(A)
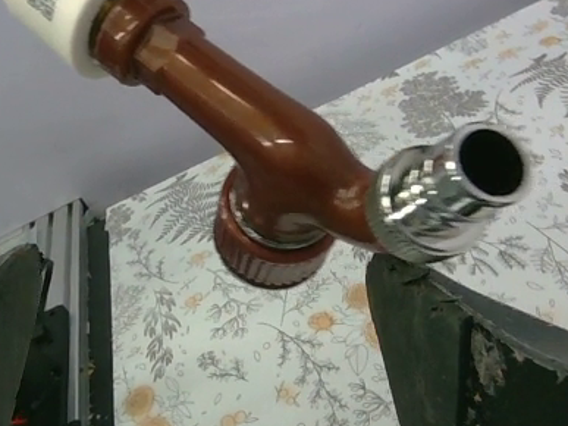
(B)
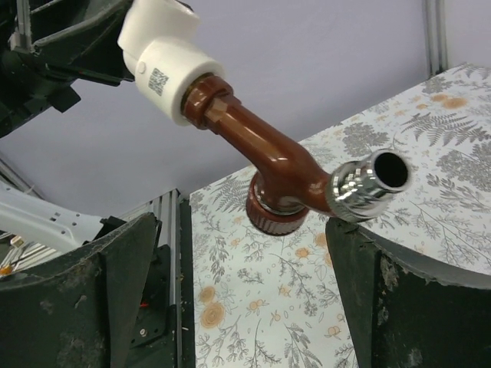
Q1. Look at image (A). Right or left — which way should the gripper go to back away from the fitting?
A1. left

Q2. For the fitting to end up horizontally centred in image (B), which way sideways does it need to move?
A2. left

